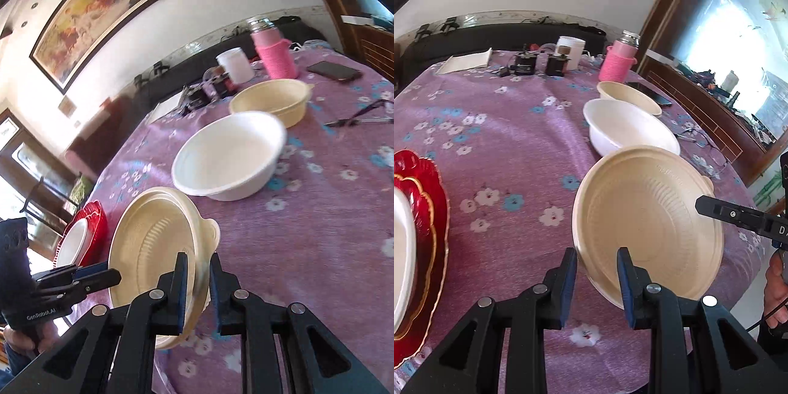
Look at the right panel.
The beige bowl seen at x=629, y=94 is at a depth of 39 cm.
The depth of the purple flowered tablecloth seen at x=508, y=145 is 22 cm.
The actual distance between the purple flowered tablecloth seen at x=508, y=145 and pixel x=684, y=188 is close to 22 cm.
